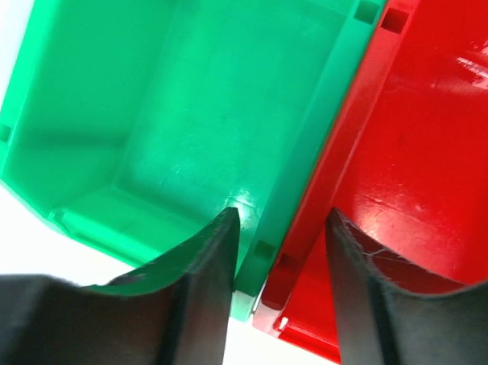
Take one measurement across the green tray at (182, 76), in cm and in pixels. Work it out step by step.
Physical size ≈ 12.4 cm
Edges: (28, 25), (319, 151)
Size in pixels = sqrt((319 - 28)^2 + (151 - 25)^2) = 317 px
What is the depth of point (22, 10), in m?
0.218
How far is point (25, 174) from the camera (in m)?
0.151
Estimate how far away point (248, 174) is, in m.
0.200
